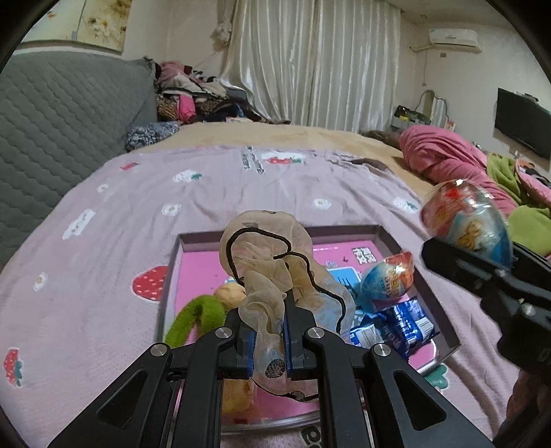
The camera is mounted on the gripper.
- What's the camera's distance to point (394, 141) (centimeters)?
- 119.1 cm
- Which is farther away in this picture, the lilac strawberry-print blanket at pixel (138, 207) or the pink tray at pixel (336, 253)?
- the lilac strawberry-print blanket
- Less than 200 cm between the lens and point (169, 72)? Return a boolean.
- true
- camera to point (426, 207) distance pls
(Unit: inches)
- 4.1 in
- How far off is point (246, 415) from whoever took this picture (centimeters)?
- 12.5 cm
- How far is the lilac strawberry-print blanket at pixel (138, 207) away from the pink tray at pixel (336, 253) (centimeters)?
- 35.0 cm
